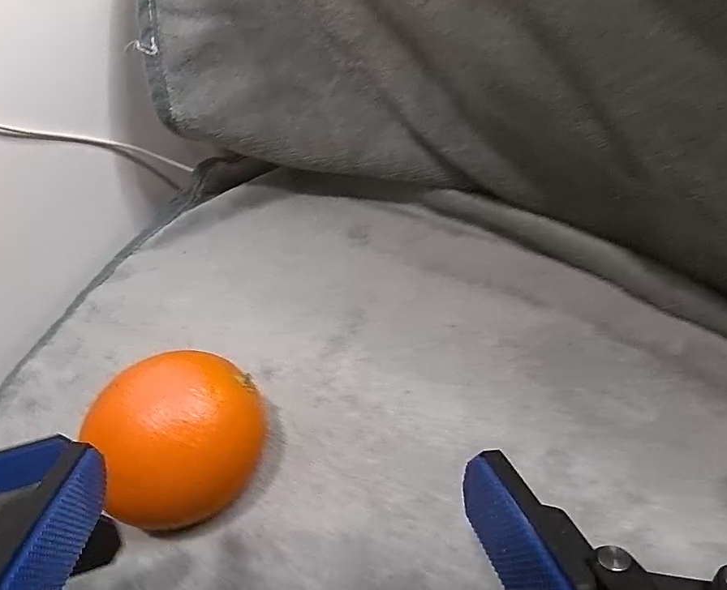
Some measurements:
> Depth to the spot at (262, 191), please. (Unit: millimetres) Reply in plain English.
The spot at (262, 191) appears at a camera distance of 300 mm.
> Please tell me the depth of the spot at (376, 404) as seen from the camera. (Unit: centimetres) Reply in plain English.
From where the picture was taken, the spot at (376, 404) is about 19.4 cm away.
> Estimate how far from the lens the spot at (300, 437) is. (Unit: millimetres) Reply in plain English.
Measured from the camera, the spot at (300, 437) is 192 mm away.
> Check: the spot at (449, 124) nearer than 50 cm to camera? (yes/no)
Yes.
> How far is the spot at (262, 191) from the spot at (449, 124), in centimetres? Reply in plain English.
Straight-line distance, the spot at (262, 191) to the spot at (449, 124): 13.3 cm.
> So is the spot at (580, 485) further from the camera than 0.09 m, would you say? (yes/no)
Yes.
